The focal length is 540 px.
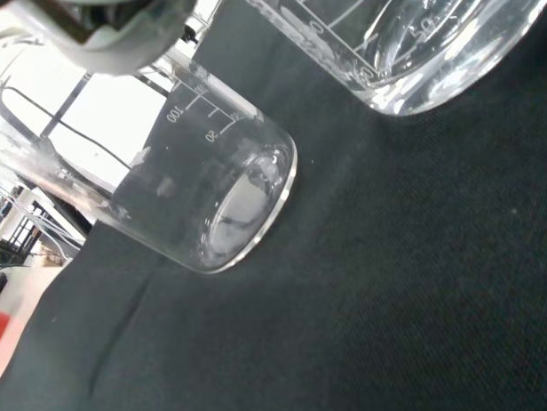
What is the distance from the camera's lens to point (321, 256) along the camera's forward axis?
146 mm

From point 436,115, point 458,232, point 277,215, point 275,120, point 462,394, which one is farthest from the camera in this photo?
point 275,120

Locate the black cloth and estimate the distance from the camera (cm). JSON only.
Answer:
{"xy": [390, 289], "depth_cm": 11.7}

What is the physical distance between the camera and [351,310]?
123 mm

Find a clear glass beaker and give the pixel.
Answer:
(213,199)

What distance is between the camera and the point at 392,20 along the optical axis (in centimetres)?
12.9

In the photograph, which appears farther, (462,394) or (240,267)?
(240,267)

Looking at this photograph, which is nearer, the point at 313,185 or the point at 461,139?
the point at 461,139

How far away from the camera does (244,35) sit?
38.9 centimetres

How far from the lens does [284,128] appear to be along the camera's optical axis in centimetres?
22.3

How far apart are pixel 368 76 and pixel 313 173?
4.5 centimetres

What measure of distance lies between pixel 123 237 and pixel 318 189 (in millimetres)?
207

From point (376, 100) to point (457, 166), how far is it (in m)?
0.035

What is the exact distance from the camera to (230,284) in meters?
0.182

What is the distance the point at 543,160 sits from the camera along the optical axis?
0.338 feet

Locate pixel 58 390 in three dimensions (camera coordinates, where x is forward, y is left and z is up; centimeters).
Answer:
(27.1, 10.7, -9.1)

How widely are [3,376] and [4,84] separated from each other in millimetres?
320

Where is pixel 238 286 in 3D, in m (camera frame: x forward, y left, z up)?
(0.176, 0.011, -0.026)

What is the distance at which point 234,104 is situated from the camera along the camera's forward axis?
7.32 inches
